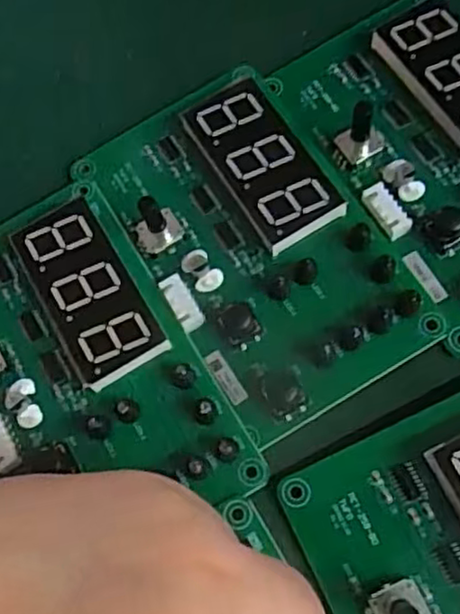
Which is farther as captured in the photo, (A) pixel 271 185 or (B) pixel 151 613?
(A) pixel 271 185

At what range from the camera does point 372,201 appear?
23.0 centimetres

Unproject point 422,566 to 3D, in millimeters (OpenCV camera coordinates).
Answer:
(53, 71, 193)

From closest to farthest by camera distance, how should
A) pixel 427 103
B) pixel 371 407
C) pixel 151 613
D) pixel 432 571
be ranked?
1. pixel 151 613
2. pixel 432 571
3. pixel 371 407
4. pixel 427 103

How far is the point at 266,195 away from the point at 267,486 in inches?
3.62

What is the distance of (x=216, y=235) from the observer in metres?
0.23

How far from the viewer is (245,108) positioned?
0.24 m

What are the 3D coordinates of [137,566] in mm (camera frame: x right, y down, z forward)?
(-18, 50, 134)

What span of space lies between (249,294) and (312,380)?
34mm

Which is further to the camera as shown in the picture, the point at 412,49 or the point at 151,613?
the point at 412,49

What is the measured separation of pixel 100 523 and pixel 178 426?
0.223 feet

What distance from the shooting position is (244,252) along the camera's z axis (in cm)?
22.8

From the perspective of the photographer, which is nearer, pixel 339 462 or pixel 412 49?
pixel 339 462

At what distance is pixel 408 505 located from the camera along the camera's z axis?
19.8 centimetres

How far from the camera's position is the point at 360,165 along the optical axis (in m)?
0.24

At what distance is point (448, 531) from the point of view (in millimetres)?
195

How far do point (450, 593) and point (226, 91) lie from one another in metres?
0.17

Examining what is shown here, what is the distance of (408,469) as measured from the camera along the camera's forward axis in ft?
0.66

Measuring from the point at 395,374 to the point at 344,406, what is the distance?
18 millimetres

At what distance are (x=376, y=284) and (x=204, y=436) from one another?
2.83 inches

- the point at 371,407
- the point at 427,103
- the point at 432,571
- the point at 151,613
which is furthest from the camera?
the point at 427,103

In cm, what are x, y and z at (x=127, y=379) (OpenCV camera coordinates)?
(-3.2, 2.3, 21.8)

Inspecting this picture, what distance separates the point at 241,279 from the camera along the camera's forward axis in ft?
0.74
